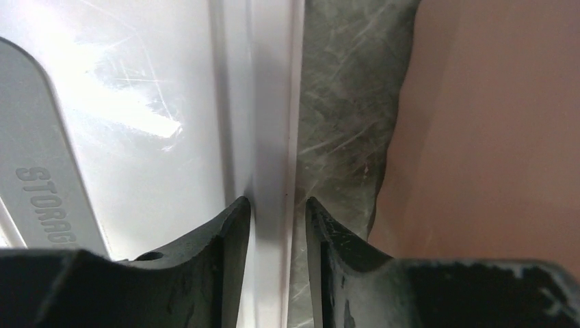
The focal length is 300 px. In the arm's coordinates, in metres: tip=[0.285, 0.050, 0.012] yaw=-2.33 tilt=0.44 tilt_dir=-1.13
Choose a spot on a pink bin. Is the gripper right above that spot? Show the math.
Pink bin: at (492, 137)
Spot straight below the gripper: (275, 192)
Gap right in the picture ≈ 0.054 m
Gap up in the picture ≈ 0.054 m
Picture right, in the arm's axes = (cos(yaw), sin(yaw)) = (cos(-2.33), sin(-2.33)) = (-0.688, -0.725)
Picture up, in the arm's axes = (-sin(yaw), cos(yaw)) = (0.725, -0.688)
Move = gap right × picture right + gap up × picture up = 0.054 × (-0.688, -0.725) + 0.054 × (0.725, -0.688) = (0.002, -0.076) m
New position = tip + move = (0.285, 0.050) + (0.002, -0.076) = (0.287, -0.026) m
Length of the move = √(0.002² + (-0.076)²) = 0.076 m
Lined up (within 0.02 m)? 0.076 ≥ 0.02, so no
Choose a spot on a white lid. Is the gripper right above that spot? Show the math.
White lid: at (137, 102)
Spot straight below the gripper: (275, 192)
Gap right in the picture ≈ -0.059 m
Gap up in the picture ≈ 0.050 m
Picture right, in the arm's axes = (cos(yaw), sin(yaw)) = (cos(-2.33), sin(-2.33)) = (-0.688, -0.725)
Picture up, in the arm's axes = (-sin(yaw), cos(yaw)) = (0.725, -0.688)
Move = gap right × picture right + gap up × picture up = -0.059 × (-0.688, -0.725) + 0.050 × (0.725, -0.688) = (0.077, 0.008) m
New position = tip + move = (0.285, 0.050) + (0.077, 0.008) = (0.362, 0.058) m
Length of the move = √(0.077² + 0.008²) = 0.077 m
Lined up (within 0.02 m)? 0.077 ≥ 0.02, so no
